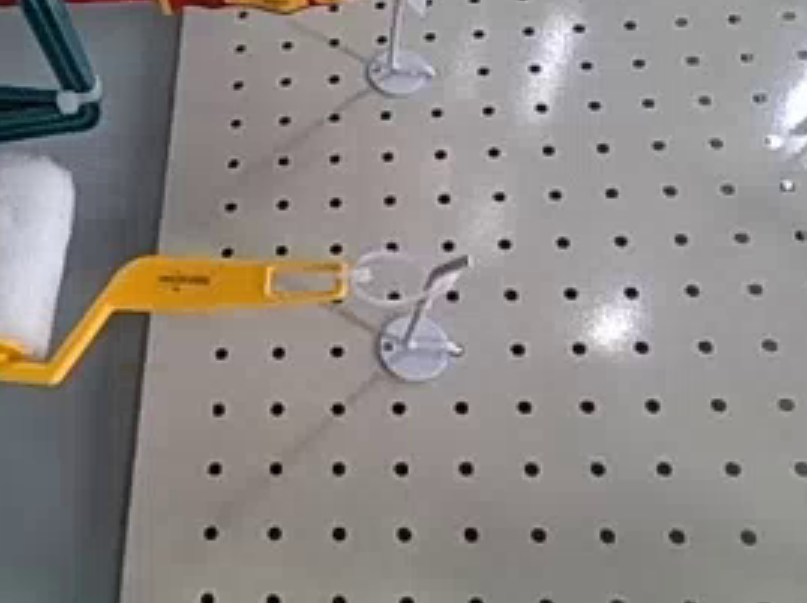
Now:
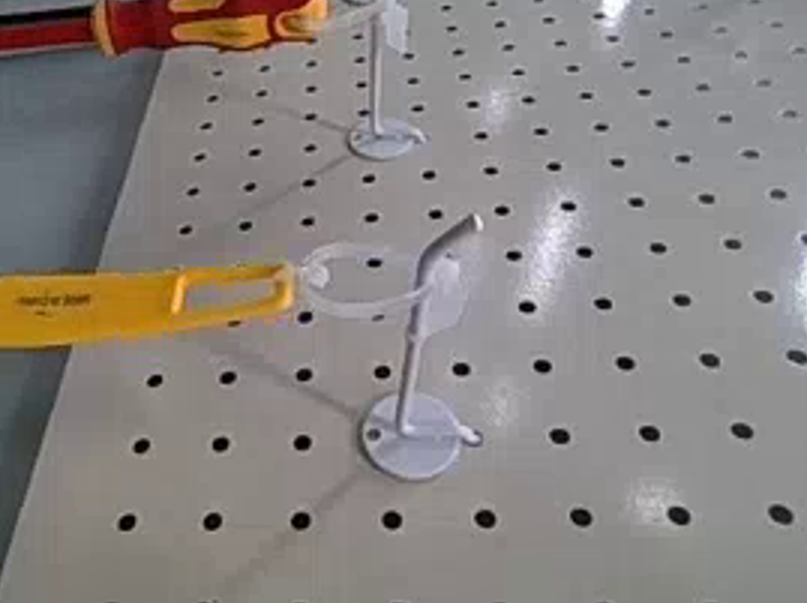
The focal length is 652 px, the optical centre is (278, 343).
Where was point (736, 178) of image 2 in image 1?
[686, 124]
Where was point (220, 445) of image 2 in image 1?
[278, 353]
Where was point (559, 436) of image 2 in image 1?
[517, 349]
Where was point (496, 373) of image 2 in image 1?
[477, 300]
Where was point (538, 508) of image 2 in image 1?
[497, 400]
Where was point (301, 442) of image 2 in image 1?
[336, 351]
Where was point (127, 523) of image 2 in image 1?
[219, 410]
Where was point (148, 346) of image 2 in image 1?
hidden
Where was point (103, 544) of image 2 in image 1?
[203, 427]
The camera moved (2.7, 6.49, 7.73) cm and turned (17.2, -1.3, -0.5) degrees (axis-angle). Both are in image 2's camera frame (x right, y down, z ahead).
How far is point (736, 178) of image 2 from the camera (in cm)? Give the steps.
Match in image 1: (686, 124)
Lens distortion: small
Corrected for the turn = (686, 124) rotated by (-17.2, 1.3, 0.5) degrees = (686, 329)
Disparity in y = 329 − 178 = 151 px
Pixels from centre = 329 − 343 = -14 px
Depth = (focal length × move down − pixels from centre × move ahead) ÷ disparity = (652 × 6.49 − (-14) × 7.73) ÷ 151 = (4231.48 − (-108.22)) ÷ 151 = 4339.7 ÷ 151 = 28.7 cm
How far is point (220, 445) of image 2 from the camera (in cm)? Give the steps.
Match in image 1: (278, 353)
Lens distortion: small
Corrected for the turn = (278, 353) rotated by (-17.2, 1.3, 0.5) degrees = (292, 556)
Disparity in y = 556 − 445 = 111 px
Pixels from centre = 556 − 343 = 213 px
Depth = (focal length × move down − pixels from centre × move ahead) ÷ disparity = (652 × 6.49 − 213 × 7.73) ÷ 111 = (4231.48 − 1646.49) ÷ 111 = 2584.99 ÷ 111 = 23.3 cm
